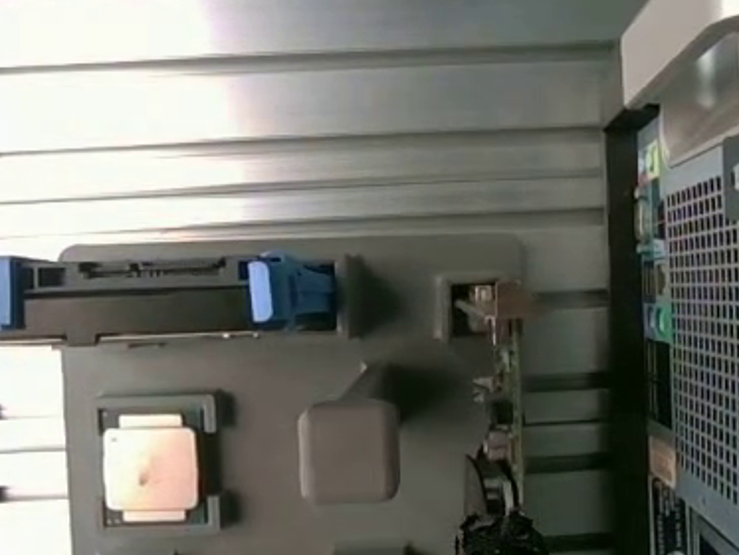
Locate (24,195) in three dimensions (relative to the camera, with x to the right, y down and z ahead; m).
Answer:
(-0.164, -0.039, 0.397)

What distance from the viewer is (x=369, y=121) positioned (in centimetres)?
38.0

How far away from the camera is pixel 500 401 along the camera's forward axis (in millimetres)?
300

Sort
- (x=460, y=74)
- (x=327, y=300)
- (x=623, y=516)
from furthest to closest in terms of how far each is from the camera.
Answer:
(x=460, y=74)
(x=623, y=516)
(x=327, y=300)

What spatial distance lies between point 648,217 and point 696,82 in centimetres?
9.0

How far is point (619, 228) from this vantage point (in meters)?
0.350

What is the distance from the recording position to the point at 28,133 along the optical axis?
398 millimetres

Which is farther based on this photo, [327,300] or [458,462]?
[458,462]

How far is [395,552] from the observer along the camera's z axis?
36.4cm

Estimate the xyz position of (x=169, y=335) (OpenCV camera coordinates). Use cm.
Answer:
(-5.6, 1.7, 22.8)

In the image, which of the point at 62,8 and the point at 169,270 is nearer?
the point at 169,270

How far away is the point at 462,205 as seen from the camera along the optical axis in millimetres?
375

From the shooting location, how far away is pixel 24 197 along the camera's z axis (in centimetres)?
39.7

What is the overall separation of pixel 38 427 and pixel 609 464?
0.277m

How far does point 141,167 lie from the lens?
391 mm

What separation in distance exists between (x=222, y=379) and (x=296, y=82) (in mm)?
146

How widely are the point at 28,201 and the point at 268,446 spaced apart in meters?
0.166

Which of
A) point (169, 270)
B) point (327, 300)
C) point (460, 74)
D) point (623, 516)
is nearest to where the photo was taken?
point (169, 270)

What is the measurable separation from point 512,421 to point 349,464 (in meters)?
0.086

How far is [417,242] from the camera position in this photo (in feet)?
1.225

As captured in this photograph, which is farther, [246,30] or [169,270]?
[246,30]

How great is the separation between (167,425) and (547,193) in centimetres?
20.8

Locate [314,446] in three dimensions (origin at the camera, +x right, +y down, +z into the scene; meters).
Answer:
(-0.016, 0.051, 0.235)
